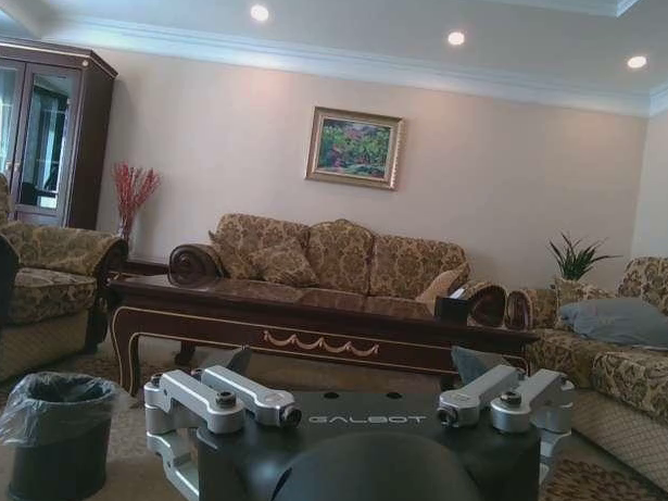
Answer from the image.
I want to know how far the bin at column 58, row 434 is from point column 50, row 368.
About 1.16 m
I'd like the distance from the camera to the bin at column 58, row 434.
About 1.04 m
What depth does the camera see point column 50, row 368 at?
About 1.98 m
Tell me if point column 255, row 327 is nearer to the camera than 4 m. Reply YES or NO.
YES
how far away is point column 304, row 308 from point column 309, row 203
About 2.23 m
